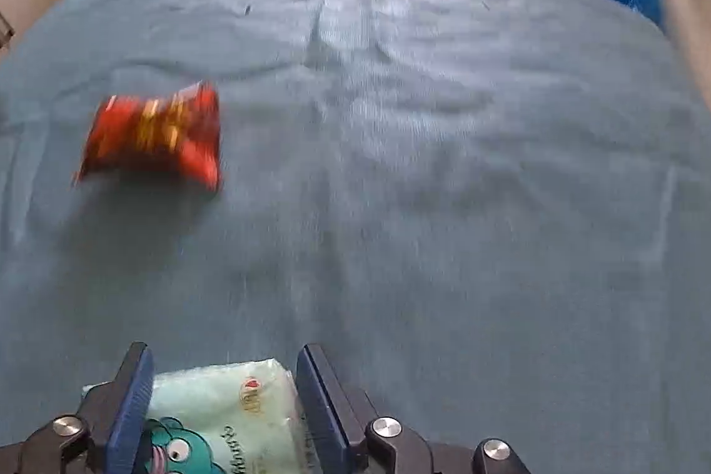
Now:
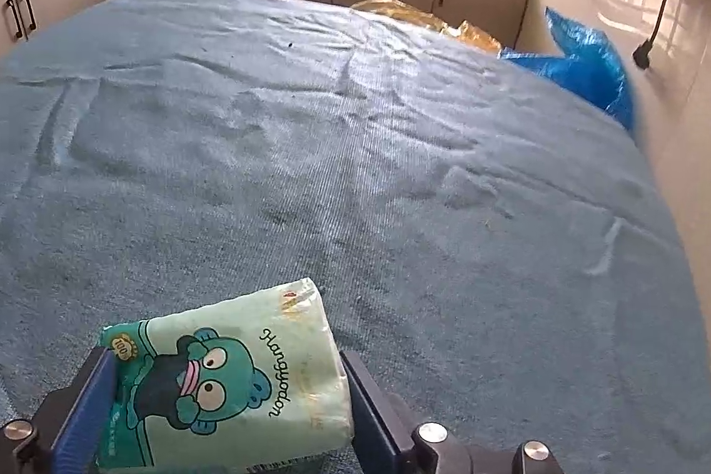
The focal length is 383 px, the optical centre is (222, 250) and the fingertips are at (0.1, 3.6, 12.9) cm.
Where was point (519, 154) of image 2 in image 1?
[546, 100]
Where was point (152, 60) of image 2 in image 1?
[100, 75]
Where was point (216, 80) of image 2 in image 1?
[166, 84]
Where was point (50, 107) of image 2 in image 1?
[6, 168]
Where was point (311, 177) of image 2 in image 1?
[277, 211]
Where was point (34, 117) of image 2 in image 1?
out of view
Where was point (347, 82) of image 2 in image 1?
[319, 47]
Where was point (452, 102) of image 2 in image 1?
[453, 40]
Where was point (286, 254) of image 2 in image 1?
[251, 329]
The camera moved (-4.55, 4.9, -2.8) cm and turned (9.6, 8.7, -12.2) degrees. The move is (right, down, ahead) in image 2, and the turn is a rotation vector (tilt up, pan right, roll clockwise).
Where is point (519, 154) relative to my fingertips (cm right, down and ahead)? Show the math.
In image 1: (546, 100)
Lens distortion: too large to triangulate
Depth by eye: about 20.3 cm
Right of the camera: about 21.0 cm
Down from the camera: about -6.8 cm
From the fingertips = (right, down, depth) - fingertips = (21.0, -6.8, 20.3) - (0.1, 3.6, 12.9) = (20.9, -10.4, 7.4) cm
Between the fingers? no
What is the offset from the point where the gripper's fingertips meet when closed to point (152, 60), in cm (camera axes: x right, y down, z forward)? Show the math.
In image 1: (100, 75)
Lens distortion: noticeable, but triangulation still works here
Corrected for the turn = (100, 75) rotated by (-9.6, -8.7, 12.2) degrees = (77, 113)
Shift in x = 77 - 152 = -75 px
Pixels from centre = 77 - 222 = -145 px
Depth = (focal length * move right - pixels from centre * move ahead) / shift = (383 * (-4.55) - (-145) * (-2.8)) / (-75) = (-1742.65 - 406) / (-75) = -2148.65 / (-75) = 28.6 cm
Right of the camera: about -5.8 cm
Down from the camera: about -15.7 cm
From the fingertips = (right, down, depth) - fingertips = (-5.8, -15.7, 28.6) - (0.1, 3.6, 12.9) = (-5.9, -19.3, 15.7) cm
Between the fingers? no
